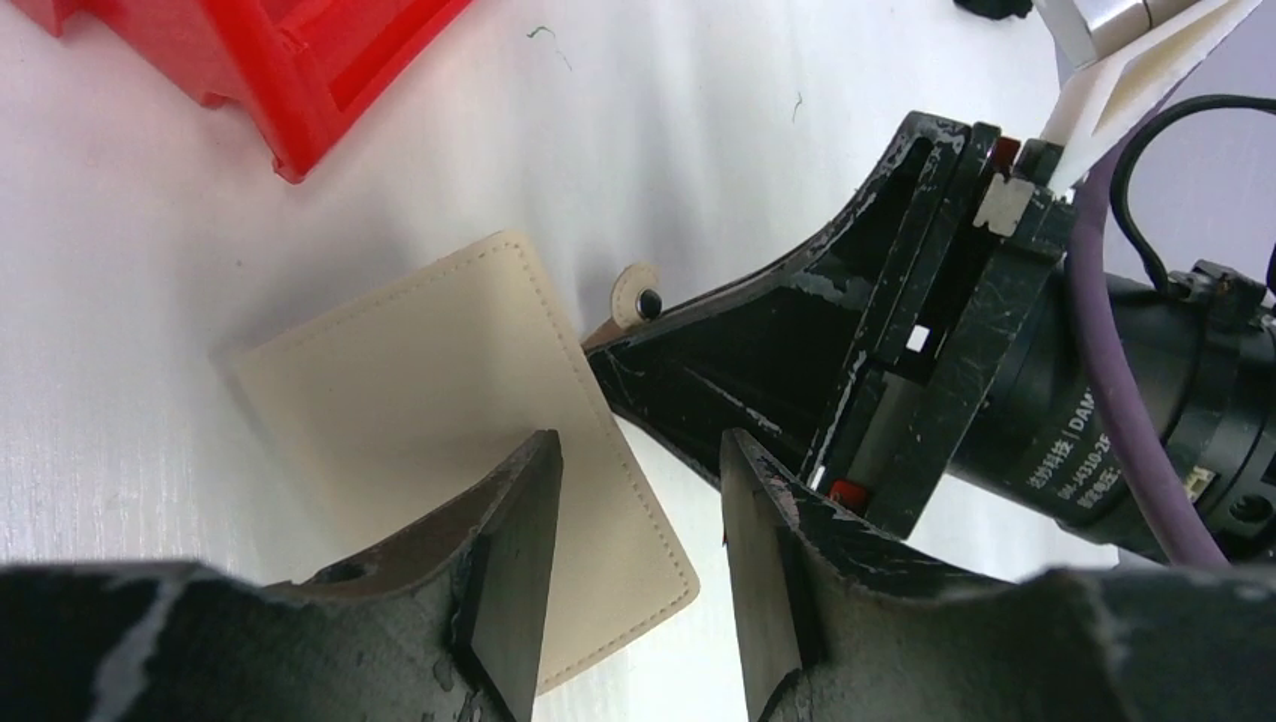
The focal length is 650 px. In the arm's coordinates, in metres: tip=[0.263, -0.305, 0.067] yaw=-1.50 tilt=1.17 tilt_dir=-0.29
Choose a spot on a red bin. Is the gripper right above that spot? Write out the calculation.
Red bin: pixel (298, 59)
Going straight down, the gripper lands at: (517, 450)
Gap right in the image ≈ -0.074 m
Gap up in the image ≈ 0.070 m
Image right, in the arm's axes = (cos(yaw), sin(yaw)) = (cos(-1.50), sin(-1.50)) = (0.071, -0.997)
Image up, in the arm's axes = (-sin(yaw), cos(yaw)) = (0.997, 0.071)
Move = gap right * image right + gap up * image up = -0.074 * (0.071, -0.997) + 0.070 * (0.997, 0.071) = (0.065, 0.079) m
Goal = tip + move = (0.263, -0.305) + (0.065, 0.079) = (0.328, -0.226) m
Distance to move = sqrt(0.065^2 + 0.079^2) = 0.102 m
Lined up (within 0.02 m)? 0.102 >= 0.02, so no
